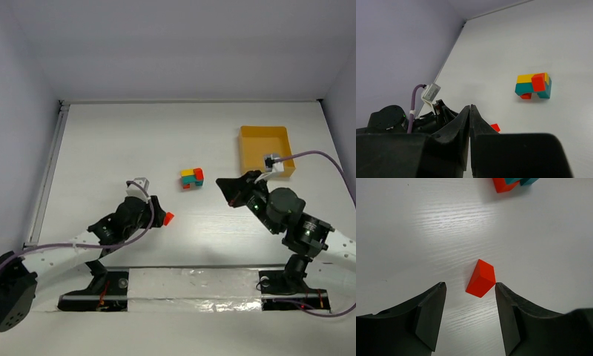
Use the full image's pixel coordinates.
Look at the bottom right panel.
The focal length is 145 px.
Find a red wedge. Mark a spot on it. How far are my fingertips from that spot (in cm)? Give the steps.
Where the fingertips would meet: at (469, 285), depth ≈ 14.9 cm
Red wedge: at (481, 279), depth ≈ 17.6 cm
Forward = object depth − fingertip depth = 17.6 − 14.9 = 2.7 cm
Right of the fingertips ≈ 1.3 cm
Down from the fingertips ≈ -0.4 cm
Total distance = √(forward² + right² + down²) = √(2.7² + 1.3² + (-0.4)²) = 3.0 cm
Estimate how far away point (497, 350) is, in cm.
20.4
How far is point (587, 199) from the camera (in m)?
0.29
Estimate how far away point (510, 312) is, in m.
0.09
